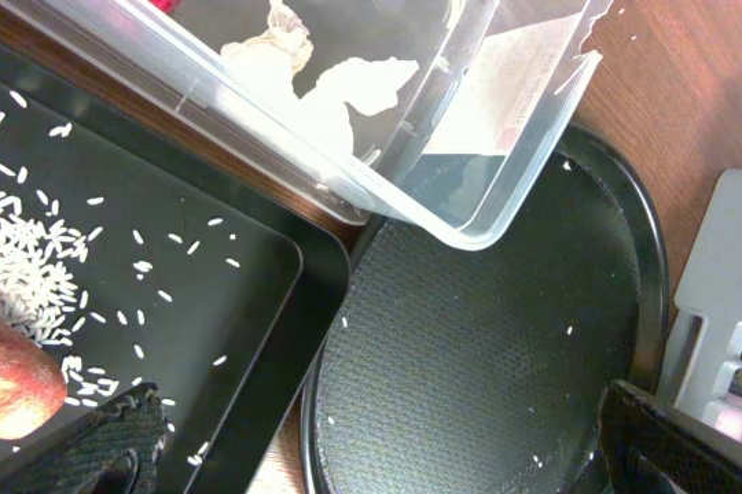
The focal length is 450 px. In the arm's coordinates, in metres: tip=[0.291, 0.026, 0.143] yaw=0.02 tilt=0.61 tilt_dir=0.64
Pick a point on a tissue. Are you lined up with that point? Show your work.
Tissue: at (342, 95)
Spot straight below the gripper: (232, 281)
Error right in the picture: about 0.049 m
Error up in the picture: about 0.093 m
Picture right, in the arm's axes = (cos(yaw), sin(yaw)) = (cos(0.02), sin(0.02)) = (1.000, 0.020)
Picture up, in the arm's axes = (-sin(yaw), cos(yaw)) = (-0.020, 1.000)
Move = error right * picture right + error up * picture up = 0.049 * (1.000, 0.020) + 0.093 * (-0.020, 1.000) = (0.047, 0.094) m
Goal = tip + move = (0.291, 0.026) + (0.047, 0.094) = (0.338, 0.120) m
Length of the move = sqrt(0.047^2 + 0.094^2) = 0.105 m
Lined up (within 0.02 m)? 0.105 >= 0.02, so no
